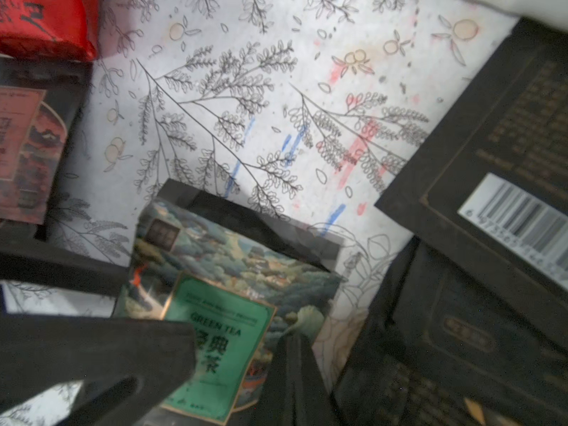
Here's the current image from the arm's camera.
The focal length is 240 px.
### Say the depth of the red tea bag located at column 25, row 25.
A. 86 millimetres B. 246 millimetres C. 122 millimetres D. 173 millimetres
C.

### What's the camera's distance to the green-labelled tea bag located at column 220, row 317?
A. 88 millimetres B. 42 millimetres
A.

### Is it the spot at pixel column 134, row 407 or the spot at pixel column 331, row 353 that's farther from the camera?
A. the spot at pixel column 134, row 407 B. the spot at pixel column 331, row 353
B.

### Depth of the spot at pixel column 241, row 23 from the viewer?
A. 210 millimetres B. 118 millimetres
B.

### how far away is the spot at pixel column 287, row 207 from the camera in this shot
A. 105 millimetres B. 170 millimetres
A.

